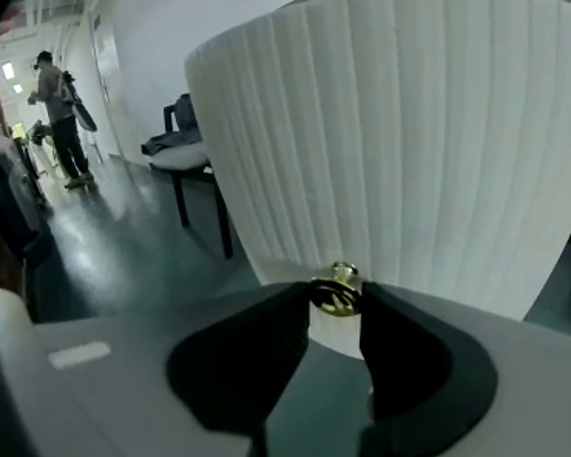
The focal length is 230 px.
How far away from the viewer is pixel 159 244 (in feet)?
3.911

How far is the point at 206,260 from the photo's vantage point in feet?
3.413

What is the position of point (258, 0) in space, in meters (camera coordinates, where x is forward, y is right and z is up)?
(0.700, -0.173, 0.942)

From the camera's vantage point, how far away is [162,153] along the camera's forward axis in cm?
94.6

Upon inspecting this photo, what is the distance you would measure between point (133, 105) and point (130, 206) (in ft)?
3.546

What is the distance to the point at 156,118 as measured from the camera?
1.736 metres

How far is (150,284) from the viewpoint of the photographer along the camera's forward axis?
3.219ft

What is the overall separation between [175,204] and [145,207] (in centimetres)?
24.7

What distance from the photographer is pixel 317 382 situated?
24.10 inches

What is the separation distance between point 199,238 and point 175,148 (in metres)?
0.440

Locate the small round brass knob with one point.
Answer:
(334, 289)

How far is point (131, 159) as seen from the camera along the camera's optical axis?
267.5cm

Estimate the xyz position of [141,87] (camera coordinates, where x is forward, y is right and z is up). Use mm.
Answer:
(1656, -1304, 1105)

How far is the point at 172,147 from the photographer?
3.267ft
